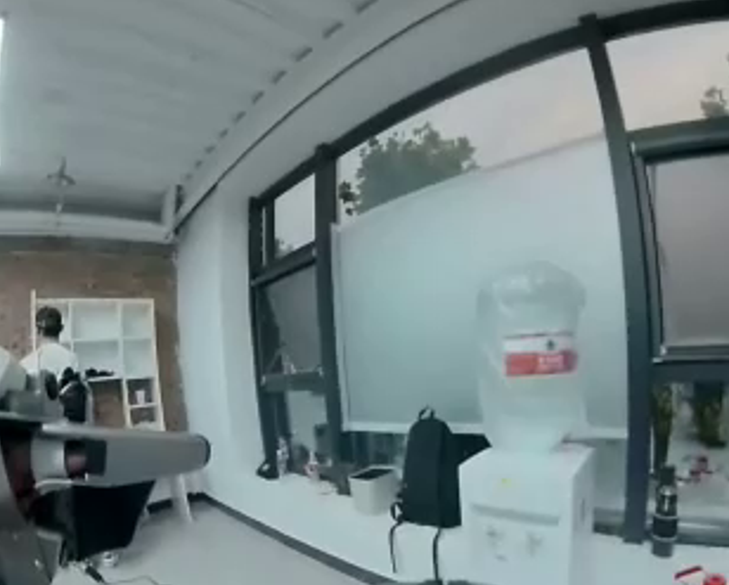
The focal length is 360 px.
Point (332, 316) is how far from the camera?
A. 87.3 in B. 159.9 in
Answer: A
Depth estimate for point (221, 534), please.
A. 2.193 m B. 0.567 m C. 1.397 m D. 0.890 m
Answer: A
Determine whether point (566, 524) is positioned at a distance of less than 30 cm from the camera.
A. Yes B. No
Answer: B
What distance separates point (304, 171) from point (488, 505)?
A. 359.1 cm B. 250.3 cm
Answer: B
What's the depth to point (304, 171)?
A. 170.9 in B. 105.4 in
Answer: B
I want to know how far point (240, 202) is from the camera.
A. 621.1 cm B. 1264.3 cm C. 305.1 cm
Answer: C
